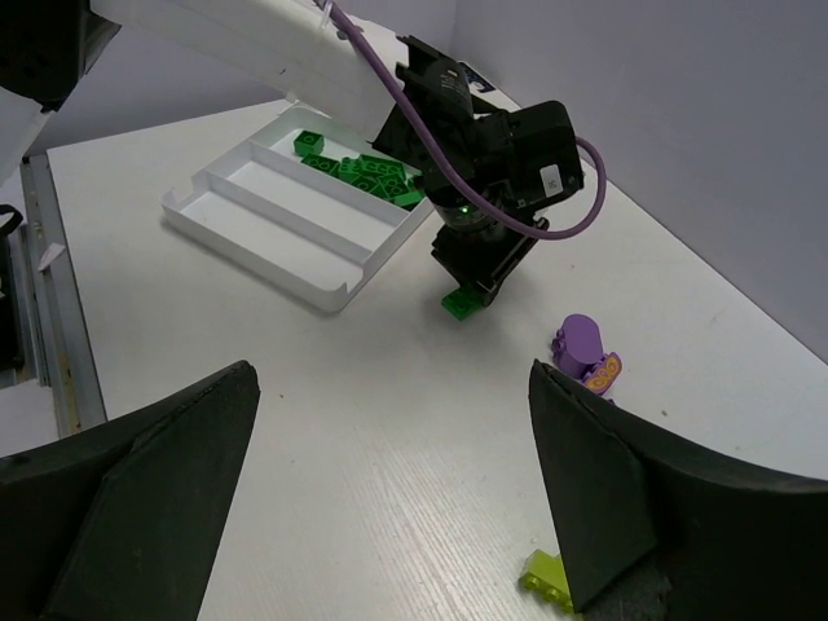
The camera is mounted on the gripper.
Horizontal side of the small white sticker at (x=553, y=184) where the fingertips appear: left
The displacement taking the yellow-green lego at (x=545, y=576) to the small white sticker at (x=553, y=184), expressed in the camera's left/right, up/down and forward/back, is 0.7 centimetres to the right, 29.8 centimetres up and 0.5 centimetres forward.
